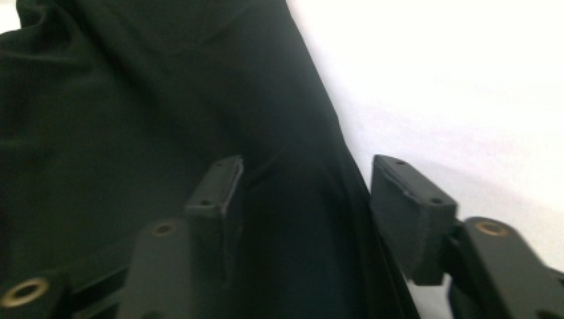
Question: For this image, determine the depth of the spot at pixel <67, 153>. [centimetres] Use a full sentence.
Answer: The distance between the lens and the spot at pixel <67, 153> is 15.5 centimetres.

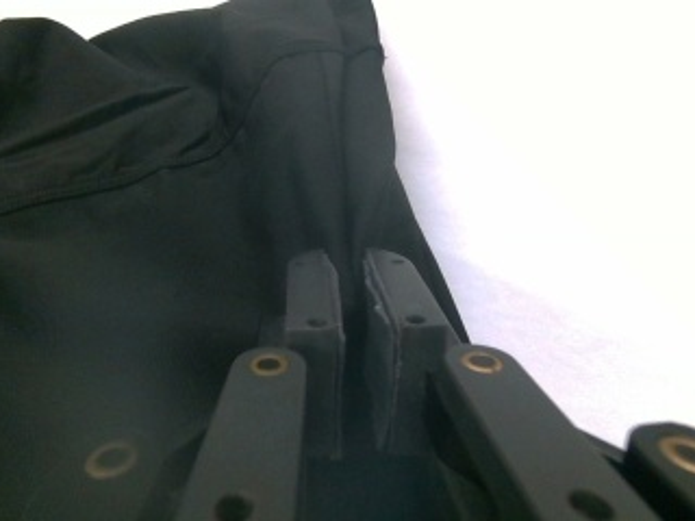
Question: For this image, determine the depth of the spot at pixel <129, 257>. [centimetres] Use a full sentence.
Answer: The distance between the lens and the spot at pixel <129, 257> is 16.4 centimetres.

